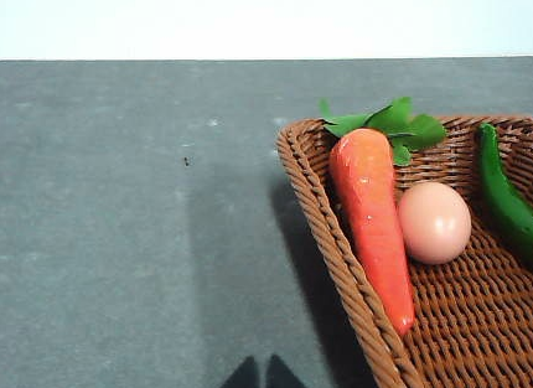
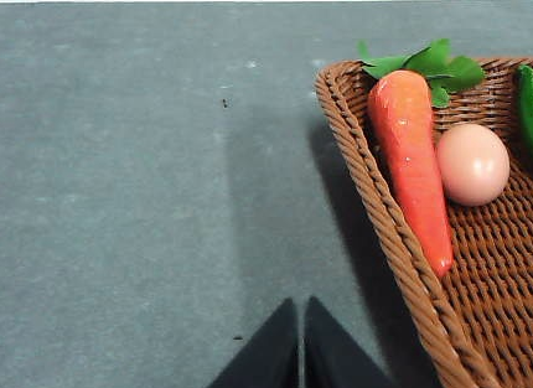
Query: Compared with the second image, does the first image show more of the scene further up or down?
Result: Up.
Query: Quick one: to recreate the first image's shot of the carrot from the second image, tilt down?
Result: No.
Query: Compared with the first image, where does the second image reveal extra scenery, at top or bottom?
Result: Bottom.
